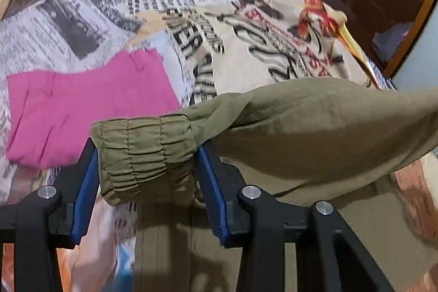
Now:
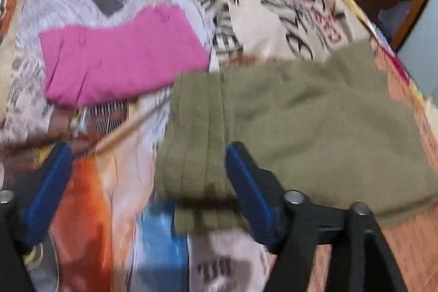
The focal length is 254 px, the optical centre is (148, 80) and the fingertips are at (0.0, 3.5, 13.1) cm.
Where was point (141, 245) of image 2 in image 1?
out of view
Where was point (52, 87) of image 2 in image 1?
[14, 146]
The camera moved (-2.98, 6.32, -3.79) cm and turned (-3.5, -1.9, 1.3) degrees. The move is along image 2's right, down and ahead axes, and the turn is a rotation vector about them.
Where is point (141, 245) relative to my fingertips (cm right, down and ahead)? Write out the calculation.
Match in image 1: out of view, so can't triangulate
Depth ≈ 19.6 cm
Right of the camera ≈ -0.6 cm
Down from the camera ≈ 15.0 cm
From the fingertips = (right, down, depth) - fingertips = (-0.6, 15.0, 19.6) - (0.0, 3.5, 13.1) = (-0.6, 11.5, 6.5) cm
Is that point where the fingertips would close? no
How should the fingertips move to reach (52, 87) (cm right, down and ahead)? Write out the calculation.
Match in image 1: (14, 146)
Lens distortion: too large to triangulate
Depth ≈ 34.8 cm
Right of the camera ≈ -13.8 cm
Down from the camera ≈ 1.0 cm
From the fingertips = (right, down, depth) - fingertips = (-13.8, 1.0, 34.8) - (0.0, 3.5, 13.1) = (-13.8, -2.5, 21.7) cm
Is that point where the fingertips would close? no
